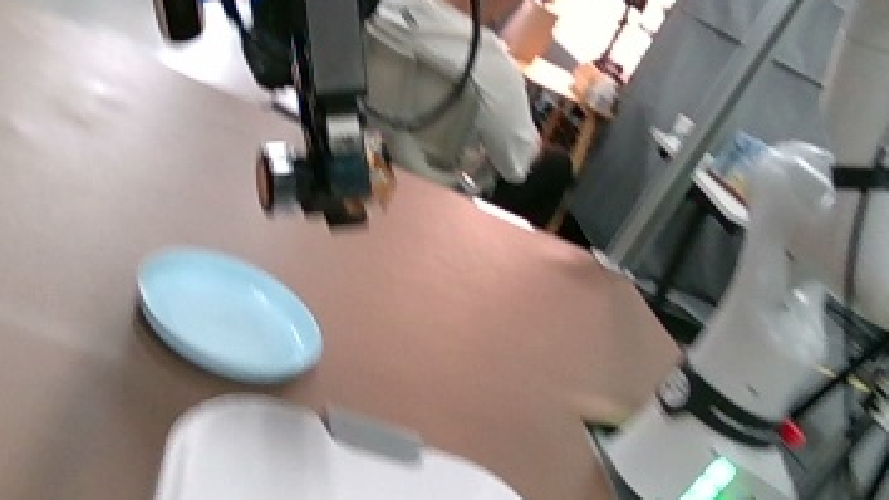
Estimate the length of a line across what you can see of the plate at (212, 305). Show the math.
True span ≈ 19.2 cm
Edges: (138, 271), (318, 361)
Apparent span = √((318 − 138)² + (361 − 271)²) = 201 px
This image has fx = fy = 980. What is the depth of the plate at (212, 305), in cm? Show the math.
Depth = focal length × true span / apparent span = 980 × 19.2 / 201 = 93.6 cm
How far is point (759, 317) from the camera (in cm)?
103.3
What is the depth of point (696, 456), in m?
1.044
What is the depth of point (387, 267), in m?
1.270
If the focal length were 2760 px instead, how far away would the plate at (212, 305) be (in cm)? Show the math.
Depth = focal length × true span / apparent span = 2760 × 19.2 / 201 = 263.6 cm
